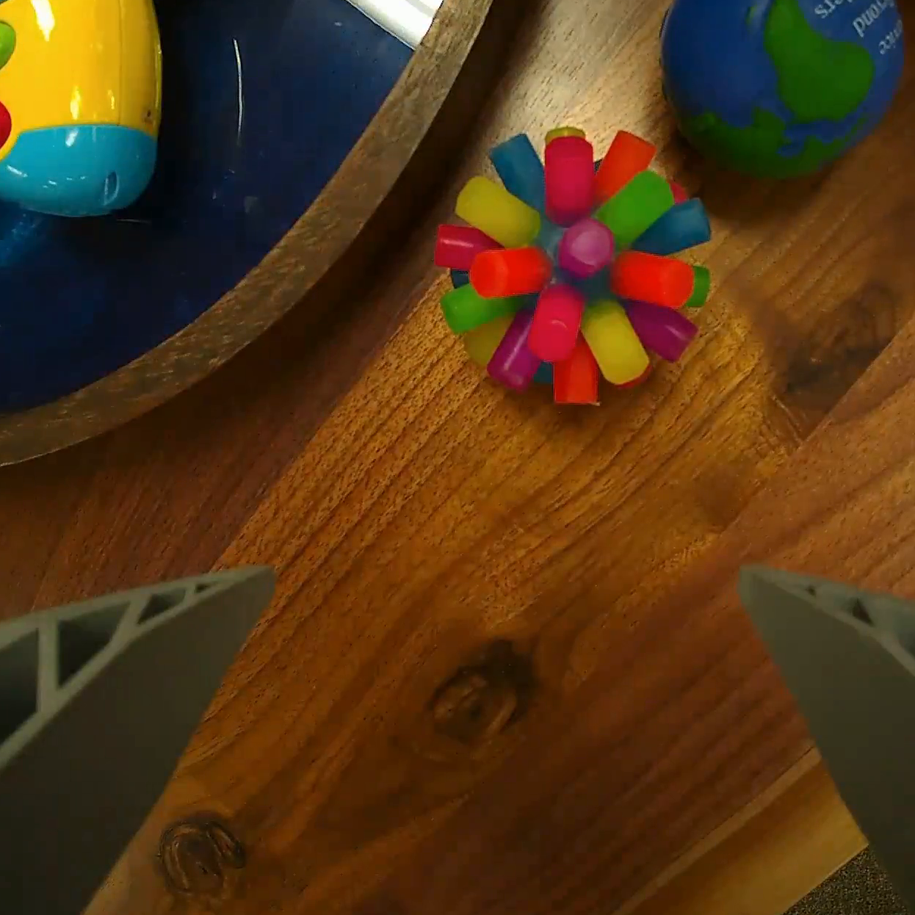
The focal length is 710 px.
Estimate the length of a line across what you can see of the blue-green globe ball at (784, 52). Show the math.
Real span ≈ 6.0 cm
Opposite edges: (661, 52), (902, 52)
Span in the image = 902 - 661 = 241 px
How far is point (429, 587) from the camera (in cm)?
24.5
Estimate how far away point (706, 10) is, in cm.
16.9
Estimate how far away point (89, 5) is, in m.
0.181
